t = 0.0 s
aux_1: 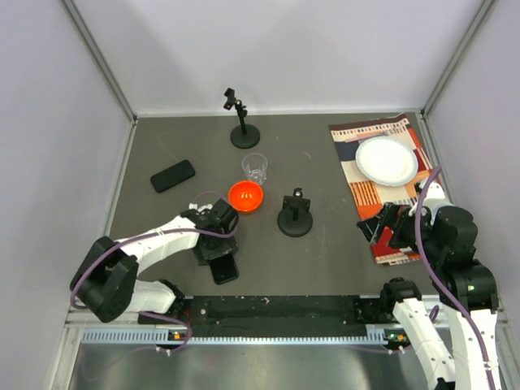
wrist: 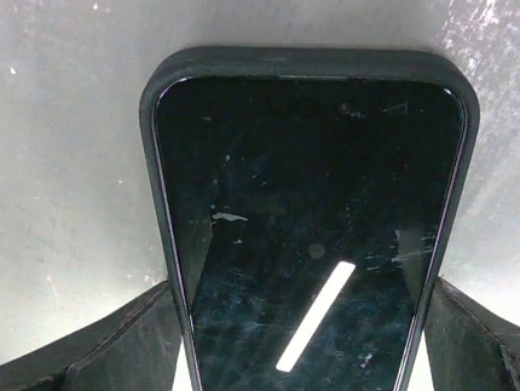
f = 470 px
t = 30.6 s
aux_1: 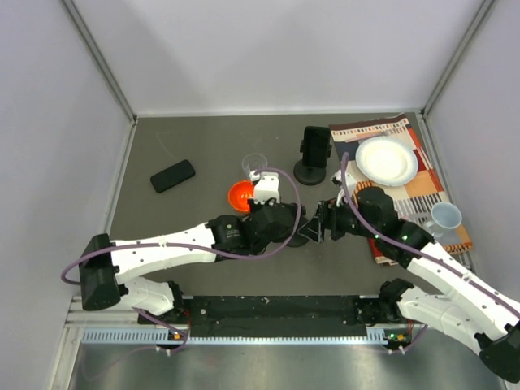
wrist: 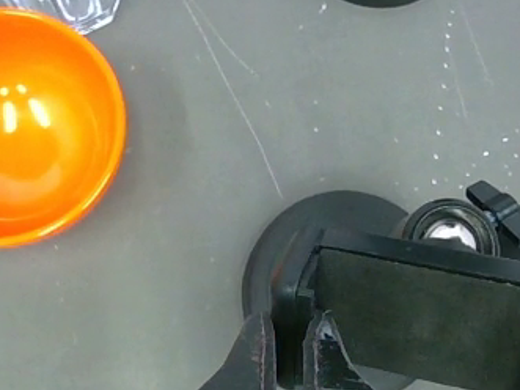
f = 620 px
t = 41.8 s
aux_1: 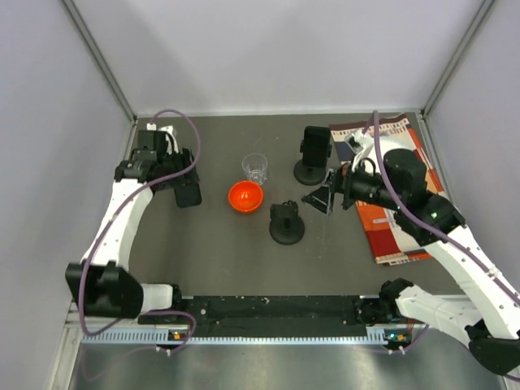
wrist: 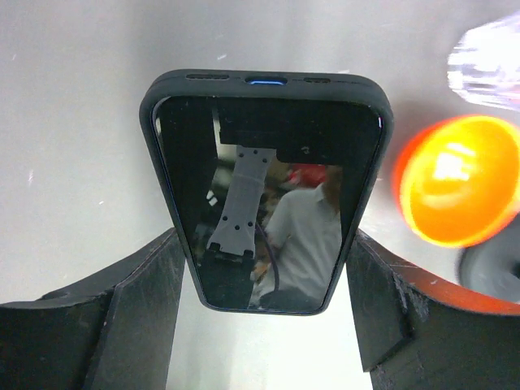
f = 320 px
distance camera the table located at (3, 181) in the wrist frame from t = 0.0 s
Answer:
131 millimetres.
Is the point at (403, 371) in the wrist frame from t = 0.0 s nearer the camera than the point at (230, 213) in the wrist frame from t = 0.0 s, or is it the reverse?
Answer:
The point at (230, 213) in the wrist frame from t = 0.0 s.
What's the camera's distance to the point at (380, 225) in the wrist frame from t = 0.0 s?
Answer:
118 millimetres.
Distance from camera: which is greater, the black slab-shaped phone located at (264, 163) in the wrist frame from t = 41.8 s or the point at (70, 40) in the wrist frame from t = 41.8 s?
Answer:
The point at (70, 40) in the wrist frame from t = 41.8 s.
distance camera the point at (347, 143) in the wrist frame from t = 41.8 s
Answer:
94 millimetres.
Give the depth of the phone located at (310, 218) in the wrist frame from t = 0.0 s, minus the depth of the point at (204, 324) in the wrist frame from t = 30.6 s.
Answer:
-201 millimetres.
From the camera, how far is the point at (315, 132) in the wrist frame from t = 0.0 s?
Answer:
105 millimetres.
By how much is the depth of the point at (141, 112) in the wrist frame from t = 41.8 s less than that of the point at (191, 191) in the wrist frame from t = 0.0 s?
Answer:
25 millimetres.
